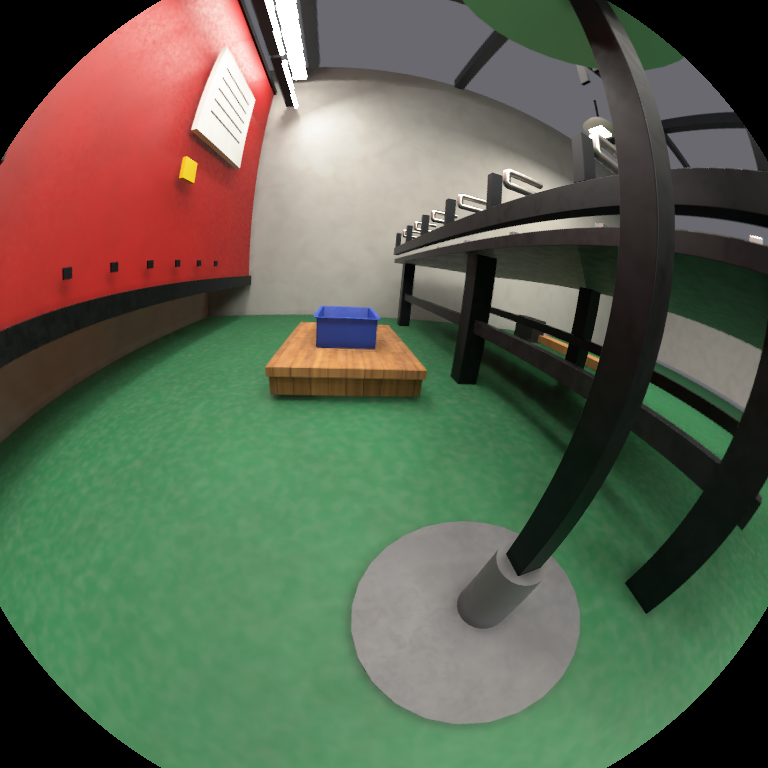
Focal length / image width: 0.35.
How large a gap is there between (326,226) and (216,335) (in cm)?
222.0

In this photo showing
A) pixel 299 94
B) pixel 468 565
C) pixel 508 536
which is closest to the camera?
pixel 468 565

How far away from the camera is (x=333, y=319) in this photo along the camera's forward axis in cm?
149.1

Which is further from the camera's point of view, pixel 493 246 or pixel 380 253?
pixel 380 253

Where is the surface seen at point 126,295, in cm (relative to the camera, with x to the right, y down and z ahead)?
(-161.4, -55.5, 105.4)

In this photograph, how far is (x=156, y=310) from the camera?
2203 mm

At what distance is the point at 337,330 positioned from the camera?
1520mm

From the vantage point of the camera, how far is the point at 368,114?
265.2 cm

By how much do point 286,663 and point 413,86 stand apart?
5.957m

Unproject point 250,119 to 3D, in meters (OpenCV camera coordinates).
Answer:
(-1.752, -3.471, 1.945)

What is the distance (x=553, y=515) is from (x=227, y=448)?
103.9cm

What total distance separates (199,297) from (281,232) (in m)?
1.570

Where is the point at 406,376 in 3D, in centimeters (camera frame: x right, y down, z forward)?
(11.2, -3.7, 132.7)

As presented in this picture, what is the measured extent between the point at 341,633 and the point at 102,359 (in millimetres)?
2708

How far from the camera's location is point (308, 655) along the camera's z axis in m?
0.316

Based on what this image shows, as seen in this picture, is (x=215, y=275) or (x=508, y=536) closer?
(x=508, y=536)

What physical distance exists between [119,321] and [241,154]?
90.42 inches

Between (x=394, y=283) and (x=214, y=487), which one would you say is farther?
(x=394, y=283)

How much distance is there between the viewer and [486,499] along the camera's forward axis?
2.572 feet

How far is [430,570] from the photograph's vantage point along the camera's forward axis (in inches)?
20.17

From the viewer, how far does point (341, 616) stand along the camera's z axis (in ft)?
1.364

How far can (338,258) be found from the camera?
3.609 meters

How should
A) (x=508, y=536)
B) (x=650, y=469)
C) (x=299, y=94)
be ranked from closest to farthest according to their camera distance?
(x=508, y=536)
(x=650, y=469)
(x=299, y=94)
